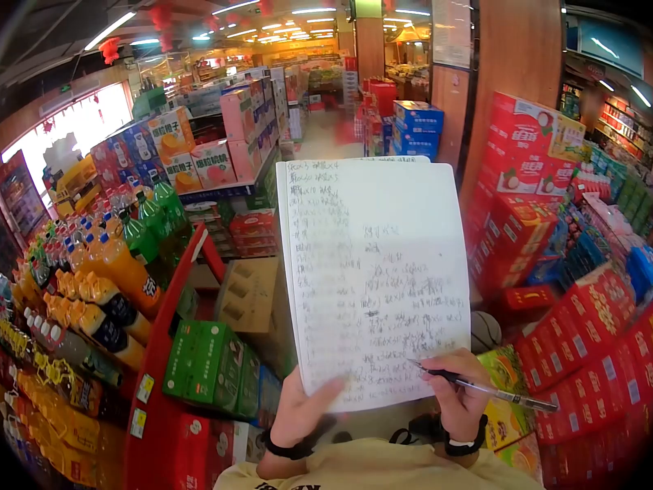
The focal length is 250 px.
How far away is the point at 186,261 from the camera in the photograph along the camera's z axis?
83.7 cm

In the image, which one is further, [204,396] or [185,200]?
[185,200]

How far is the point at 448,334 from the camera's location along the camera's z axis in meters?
0.232

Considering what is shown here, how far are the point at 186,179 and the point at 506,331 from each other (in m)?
2.542

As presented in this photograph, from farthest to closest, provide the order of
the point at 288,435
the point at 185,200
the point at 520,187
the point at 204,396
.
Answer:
1. the point at 185,200
2. the point at 520,187
3. the point at 204,396
4. the point at 288,435

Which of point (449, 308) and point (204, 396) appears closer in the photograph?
point (449, 308)

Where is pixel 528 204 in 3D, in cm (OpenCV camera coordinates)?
(90.6, -17.5, 84.3)

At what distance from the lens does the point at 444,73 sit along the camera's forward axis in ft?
3.154

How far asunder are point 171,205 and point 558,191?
1820 mm

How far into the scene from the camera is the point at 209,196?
70.79 inches

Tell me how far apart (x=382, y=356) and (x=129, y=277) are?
740 millimetres

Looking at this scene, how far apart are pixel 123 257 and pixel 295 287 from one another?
665 mm

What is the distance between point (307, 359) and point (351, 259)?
0.106 meters

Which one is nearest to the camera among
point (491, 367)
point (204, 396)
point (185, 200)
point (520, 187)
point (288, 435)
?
point (288, 435)

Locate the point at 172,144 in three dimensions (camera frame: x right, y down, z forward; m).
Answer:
(-1.102, -0.704, 1.436)

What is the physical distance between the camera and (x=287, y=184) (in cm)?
22.6

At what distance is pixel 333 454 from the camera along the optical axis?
1.076ft

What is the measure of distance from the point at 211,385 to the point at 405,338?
2.019ft

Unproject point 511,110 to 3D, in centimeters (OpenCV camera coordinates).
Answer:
(75.9, -55.0, 70.7)

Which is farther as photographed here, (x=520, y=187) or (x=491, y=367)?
(x=520, y=187)

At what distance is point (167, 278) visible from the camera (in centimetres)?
81.9

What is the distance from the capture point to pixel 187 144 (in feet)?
4.827

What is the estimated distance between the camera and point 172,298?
2.391 feet
